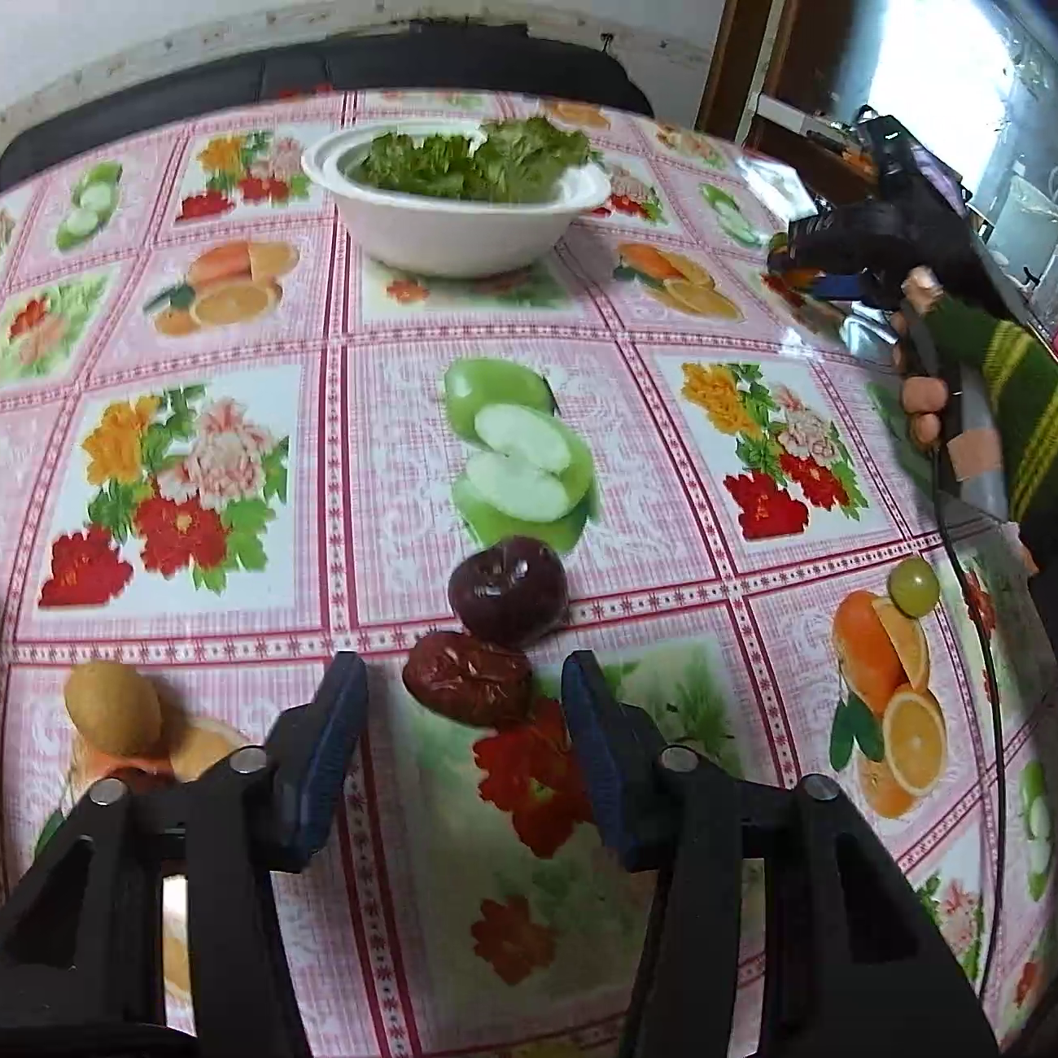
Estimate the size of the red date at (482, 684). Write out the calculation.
Real size: about 3.1 cm
Edge pixels: (408, 658), (531, 702)
Size in the image = sqrt((531 - 408)^2 + (702 - 658)^2) = 131 px
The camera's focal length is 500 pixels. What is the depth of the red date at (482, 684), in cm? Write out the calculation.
Depth = focal length * real size / size in the image = 500 * 3.1 / 131 = 11.8 cm
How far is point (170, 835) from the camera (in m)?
0.061
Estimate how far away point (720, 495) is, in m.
0.167
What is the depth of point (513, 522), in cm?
15.4
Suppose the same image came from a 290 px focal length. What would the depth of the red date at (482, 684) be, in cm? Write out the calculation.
Depth = focal length * real size / size in the image = 290 * 3.1 / 131 = 6.9 cm
